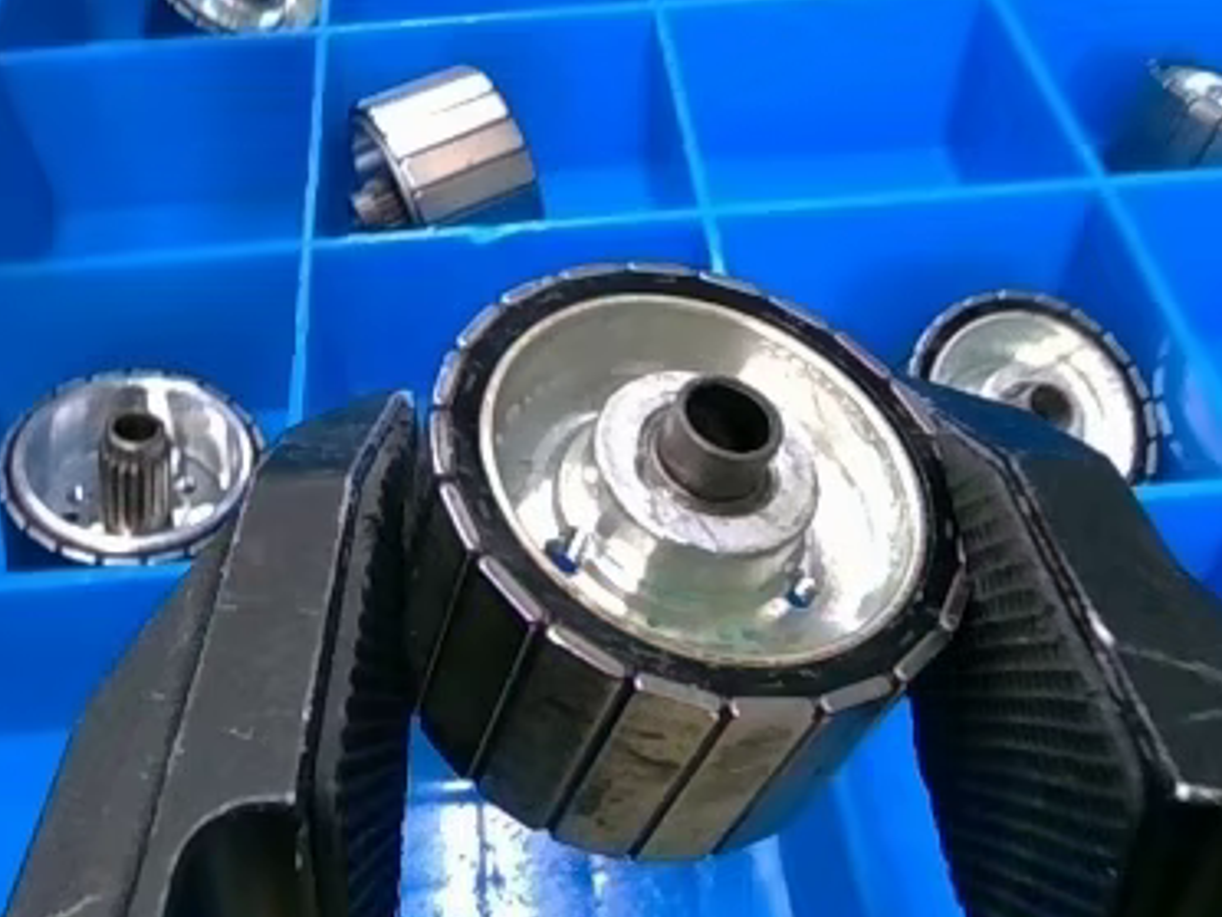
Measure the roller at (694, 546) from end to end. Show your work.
Physical span ~ 4.0 cm
Edge pixels: (668, 859), (717, 279)
Span in the image = sqrt((717 - 668)**2 + (859 - 279)**2) = 582 px
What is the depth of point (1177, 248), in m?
0.183
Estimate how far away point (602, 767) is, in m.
0.078
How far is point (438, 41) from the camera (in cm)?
20.4
